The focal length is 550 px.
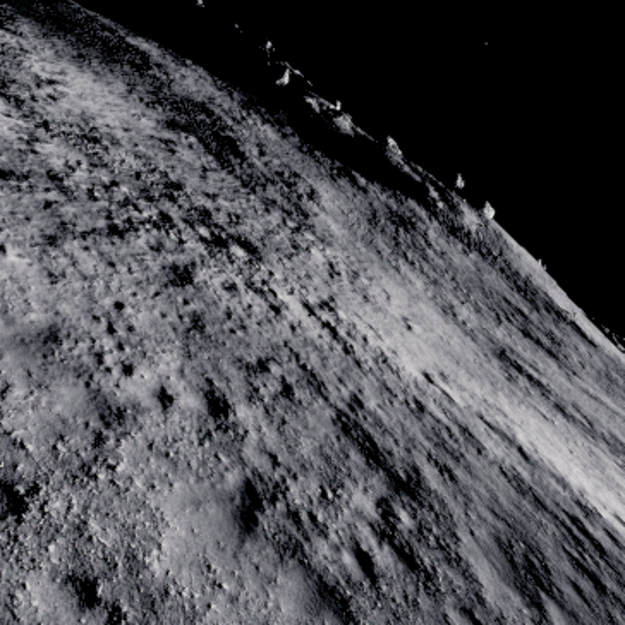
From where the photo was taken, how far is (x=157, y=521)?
6540 millimetres

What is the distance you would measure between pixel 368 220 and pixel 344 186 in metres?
8.03

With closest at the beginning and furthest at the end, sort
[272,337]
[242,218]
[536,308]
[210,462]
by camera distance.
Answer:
1. [210,462]
2. [272,337]
3. [242,218]
4. [536,308]

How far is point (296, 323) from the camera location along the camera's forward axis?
658 inches

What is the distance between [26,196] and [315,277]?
13088mm

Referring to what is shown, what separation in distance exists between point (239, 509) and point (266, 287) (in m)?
11.8

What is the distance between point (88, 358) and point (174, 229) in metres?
10.7

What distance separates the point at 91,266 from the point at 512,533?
10720 millimetres

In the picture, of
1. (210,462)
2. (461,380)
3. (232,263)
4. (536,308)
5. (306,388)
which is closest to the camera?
(210,462)

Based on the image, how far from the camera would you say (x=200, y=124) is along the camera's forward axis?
150ft

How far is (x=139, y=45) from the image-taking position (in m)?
60.6

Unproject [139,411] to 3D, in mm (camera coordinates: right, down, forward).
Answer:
(-2582, 1530, 8325)

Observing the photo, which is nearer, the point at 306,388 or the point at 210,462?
the point at 210,462

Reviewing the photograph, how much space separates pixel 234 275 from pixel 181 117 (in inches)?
1196

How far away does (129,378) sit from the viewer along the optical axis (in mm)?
9007

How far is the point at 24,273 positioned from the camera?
10293 mm

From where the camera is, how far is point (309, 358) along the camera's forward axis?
47.3 ft

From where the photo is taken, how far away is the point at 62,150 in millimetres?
20583

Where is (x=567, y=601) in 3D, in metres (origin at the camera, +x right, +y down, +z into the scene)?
(5.08, 5.73, 9.84)

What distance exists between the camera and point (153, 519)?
6.54m

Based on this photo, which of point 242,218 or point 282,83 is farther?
point 282,83

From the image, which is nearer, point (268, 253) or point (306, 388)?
point (306, 388)

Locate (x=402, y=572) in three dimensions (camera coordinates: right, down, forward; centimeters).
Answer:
(143, 411, 806)
